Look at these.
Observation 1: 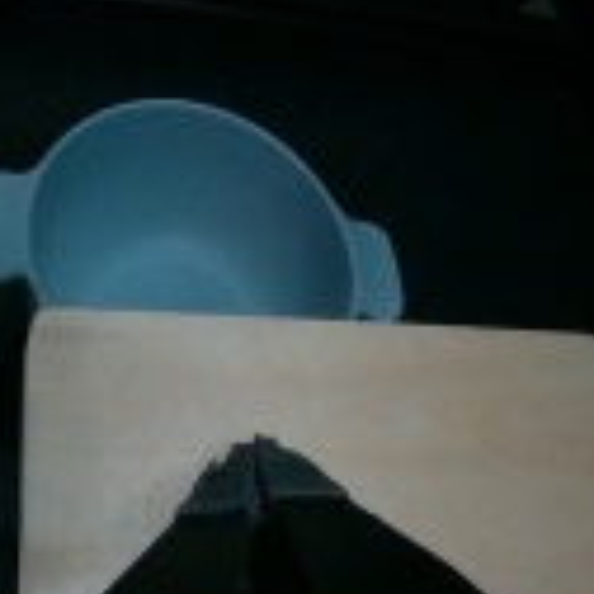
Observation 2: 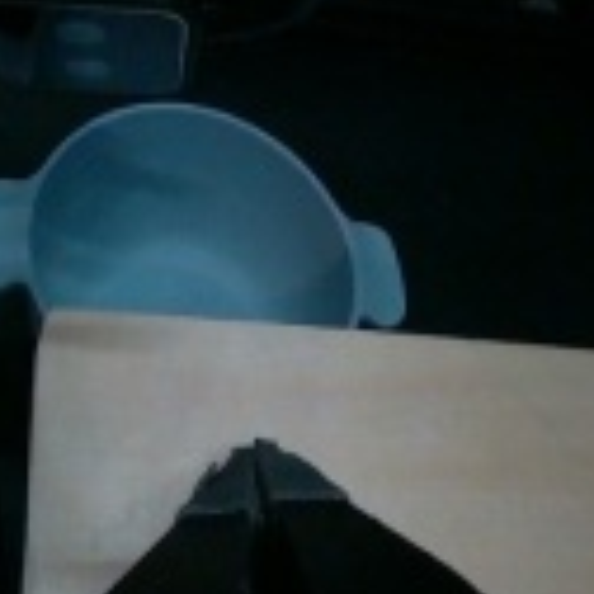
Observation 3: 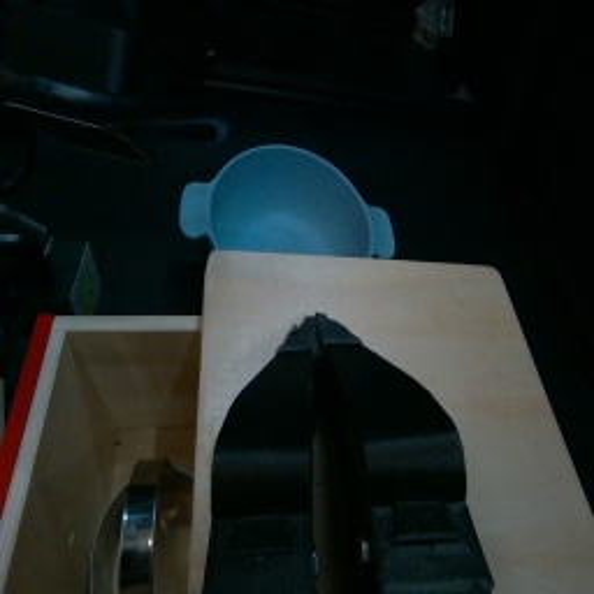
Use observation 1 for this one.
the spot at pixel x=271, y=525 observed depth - 11.7 centimeters
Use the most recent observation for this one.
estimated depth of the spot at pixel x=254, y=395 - 9.0 centimeters
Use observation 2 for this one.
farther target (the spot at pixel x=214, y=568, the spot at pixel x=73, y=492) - the spot at pixel x=73, y=492
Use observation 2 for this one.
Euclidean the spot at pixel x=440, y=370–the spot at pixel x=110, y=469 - 8.5 centimeters
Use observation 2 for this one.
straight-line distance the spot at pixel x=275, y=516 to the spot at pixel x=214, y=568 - 2.0 centimeters
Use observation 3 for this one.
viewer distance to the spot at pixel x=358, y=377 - 9.6 centimeters
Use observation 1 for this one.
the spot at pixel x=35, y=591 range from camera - 12.7 centimeters
